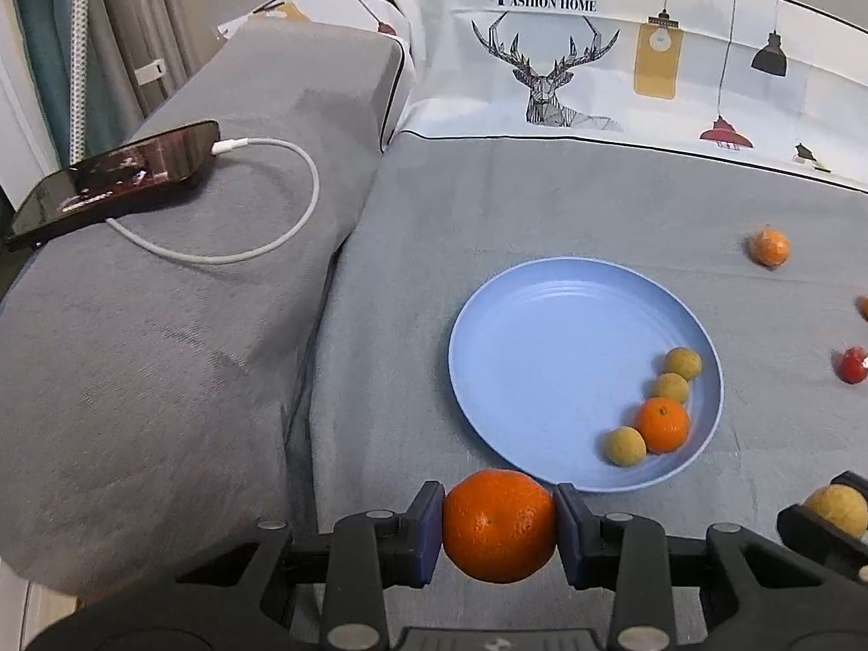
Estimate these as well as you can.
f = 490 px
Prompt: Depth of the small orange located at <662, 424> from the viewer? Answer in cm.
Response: ~30.9 centimeters

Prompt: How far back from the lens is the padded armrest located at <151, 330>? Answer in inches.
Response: ~7.6 inches

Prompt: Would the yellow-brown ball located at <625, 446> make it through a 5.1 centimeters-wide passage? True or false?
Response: true

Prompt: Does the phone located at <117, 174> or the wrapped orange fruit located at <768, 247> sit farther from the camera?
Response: the wrapped orange fruit

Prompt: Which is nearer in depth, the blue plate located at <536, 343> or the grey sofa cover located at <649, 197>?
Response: the blue plate

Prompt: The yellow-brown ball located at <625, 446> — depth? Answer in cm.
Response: ~30.7 centimeters

